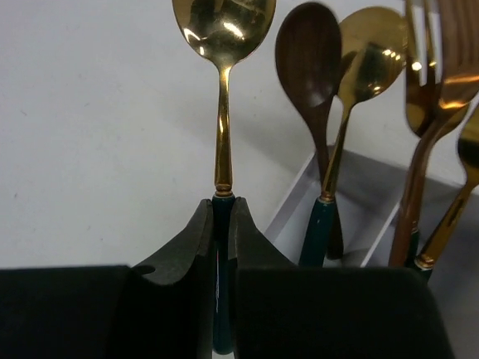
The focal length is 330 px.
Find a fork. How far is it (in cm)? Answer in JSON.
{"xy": [465, 22], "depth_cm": 10.7}
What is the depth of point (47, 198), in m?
0.279
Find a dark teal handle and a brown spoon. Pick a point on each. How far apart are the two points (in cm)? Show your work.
Dark teal handle: at (323, 211), depth: about 18.2 cm
Brown spoon: at (308, 37), depth: about 14.3 cm
Offset across the image: about 8.4 cm
Depth offset = 18.2 - 14.3 = 3.9 cm
Straight-line distance = sqrt(offset across the image^2 + depth offset^2) = sqrt(8.4^2 + 3.9^2) = 9.3 cm
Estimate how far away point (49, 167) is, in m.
0.289
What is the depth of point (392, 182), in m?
0.169
